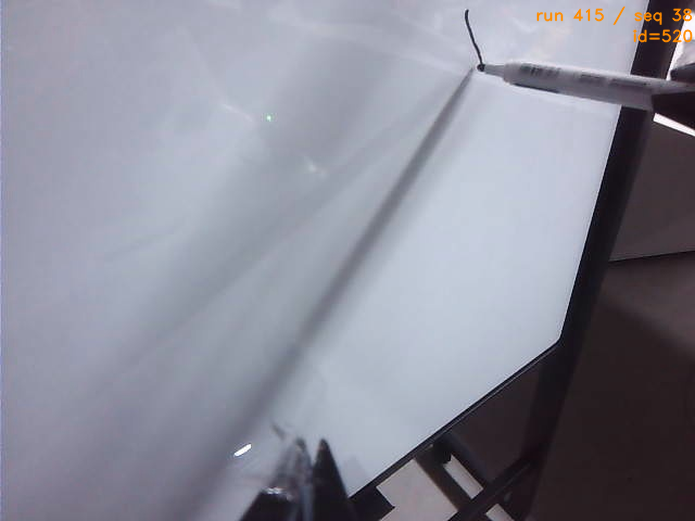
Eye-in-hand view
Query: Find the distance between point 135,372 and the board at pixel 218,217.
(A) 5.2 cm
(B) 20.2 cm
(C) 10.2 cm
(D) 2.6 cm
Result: (C) 10.2 cm
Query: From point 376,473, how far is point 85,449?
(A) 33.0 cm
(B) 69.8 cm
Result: (A) 33.0 cm
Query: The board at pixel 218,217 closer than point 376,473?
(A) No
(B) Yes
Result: (B) Yes
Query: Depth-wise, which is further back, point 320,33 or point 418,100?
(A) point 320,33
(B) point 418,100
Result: (B) point 418,100
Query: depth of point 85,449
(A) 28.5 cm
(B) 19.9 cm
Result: (A) 28.5 cm
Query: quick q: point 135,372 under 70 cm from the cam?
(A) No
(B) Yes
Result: (B) Yes
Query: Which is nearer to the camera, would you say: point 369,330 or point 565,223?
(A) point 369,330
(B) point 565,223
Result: (A) point 369,330
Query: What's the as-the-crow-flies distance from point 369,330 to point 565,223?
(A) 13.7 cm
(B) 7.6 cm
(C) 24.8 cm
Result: (C) 24.8 cm
